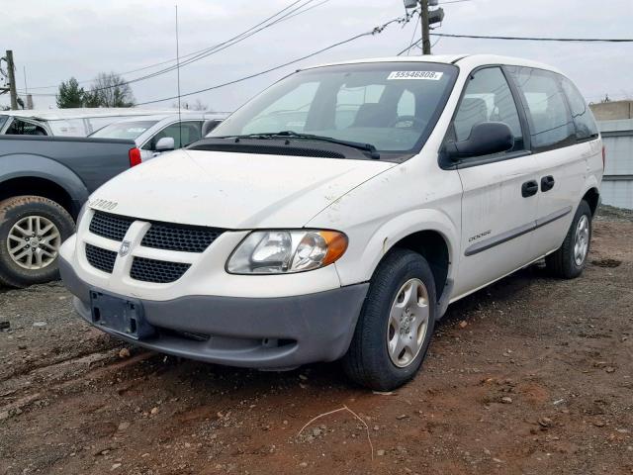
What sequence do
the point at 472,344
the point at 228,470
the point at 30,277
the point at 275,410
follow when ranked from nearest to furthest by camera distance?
the point at 228,470 → the point at 275,410 → the point at 472,344 → the point at 30,277

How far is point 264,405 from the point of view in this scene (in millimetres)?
3164

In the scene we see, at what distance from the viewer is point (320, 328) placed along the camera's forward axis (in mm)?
2777

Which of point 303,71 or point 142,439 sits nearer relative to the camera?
point 142,439

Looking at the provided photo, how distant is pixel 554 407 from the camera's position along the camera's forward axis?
3135 millimetres

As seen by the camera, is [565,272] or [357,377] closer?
[357,377]

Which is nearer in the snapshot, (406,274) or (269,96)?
(406,274)

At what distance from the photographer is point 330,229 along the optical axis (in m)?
2.79

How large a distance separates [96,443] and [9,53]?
119 ft

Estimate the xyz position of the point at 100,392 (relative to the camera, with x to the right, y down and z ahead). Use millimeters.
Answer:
(-1146, 821, 3389)

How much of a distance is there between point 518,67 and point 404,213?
220cm

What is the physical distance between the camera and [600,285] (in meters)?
5.50

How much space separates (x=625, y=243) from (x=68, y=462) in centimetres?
692

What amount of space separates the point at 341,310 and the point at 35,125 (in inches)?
349

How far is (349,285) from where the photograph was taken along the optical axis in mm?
2828

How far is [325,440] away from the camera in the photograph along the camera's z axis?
2801mm

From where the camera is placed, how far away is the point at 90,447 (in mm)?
2824

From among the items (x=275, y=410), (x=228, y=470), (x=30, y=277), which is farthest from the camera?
(x=30, y=277)

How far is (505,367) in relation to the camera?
3.64m

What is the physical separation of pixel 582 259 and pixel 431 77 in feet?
9.11

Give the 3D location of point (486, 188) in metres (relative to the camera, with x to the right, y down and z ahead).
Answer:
(1.01, -0.29, 3.82)

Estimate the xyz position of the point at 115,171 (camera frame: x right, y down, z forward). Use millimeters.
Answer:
(-1834, -599, 5824)

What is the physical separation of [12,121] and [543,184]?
8.83m
